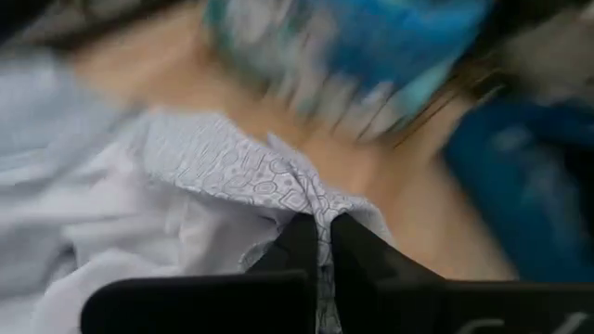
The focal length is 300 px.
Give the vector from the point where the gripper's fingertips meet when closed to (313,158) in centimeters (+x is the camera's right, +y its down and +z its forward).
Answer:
(0.3, -3.0, 17.0)

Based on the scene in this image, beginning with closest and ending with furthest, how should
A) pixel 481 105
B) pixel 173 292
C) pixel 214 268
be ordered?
1. pixel 173 292
2. pixel 214 268
3. pixel 481 105

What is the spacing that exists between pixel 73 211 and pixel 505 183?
334mm

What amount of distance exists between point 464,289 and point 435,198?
27.7 centimetres

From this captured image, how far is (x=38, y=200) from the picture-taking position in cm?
19.3

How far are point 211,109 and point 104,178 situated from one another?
0.359 ft

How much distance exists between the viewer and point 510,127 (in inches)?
11.64

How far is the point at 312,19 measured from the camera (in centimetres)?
24.9

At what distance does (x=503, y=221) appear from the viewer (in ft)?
0.869

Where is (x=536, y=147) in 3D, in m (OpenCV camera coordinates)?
(0.227, -0.021, 0.284)

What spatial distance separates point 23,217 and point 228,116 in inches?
6.48

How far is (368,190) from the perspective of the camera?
27.3cm

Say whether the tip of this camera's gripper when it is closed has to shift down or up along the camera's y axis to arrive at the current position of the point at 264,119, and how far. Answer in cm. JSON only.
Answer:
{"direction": "up", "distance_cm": 6.8}

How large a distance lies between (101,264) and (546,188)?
35.0 centimetres

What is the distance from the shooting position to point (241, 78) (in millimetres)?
314

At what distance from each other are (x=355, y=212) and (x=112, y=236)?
16.4 centimetres

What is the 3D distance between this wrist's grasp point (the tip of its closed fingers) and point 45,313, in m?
0.168

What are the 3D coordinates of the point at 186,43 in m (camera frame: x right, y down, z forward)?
(-0.122, -0.137, 0.324)

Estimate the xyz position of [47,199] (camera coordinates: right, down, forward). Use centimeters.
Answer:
(-16.5, 2.0, 19.5)

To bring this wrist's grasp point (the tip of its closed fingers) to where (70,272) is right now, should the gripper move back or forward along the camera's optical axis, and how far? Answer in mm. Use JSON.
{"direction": "forward", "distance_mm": 70}

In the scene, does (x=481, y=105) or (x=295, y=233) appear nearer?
(x=295, y=233)

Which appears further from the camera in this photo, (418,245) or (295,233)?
(418,245)

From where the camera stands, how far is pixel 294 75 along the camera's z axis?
0.295 m

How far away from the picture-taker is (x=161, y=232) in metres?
0.196

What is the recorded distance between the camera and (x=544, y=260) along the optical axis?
238 mm

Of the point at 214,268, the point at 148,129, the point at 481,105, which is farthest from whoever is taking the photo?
the point at 481,105

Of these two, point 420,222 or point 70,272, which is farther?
point 420,222
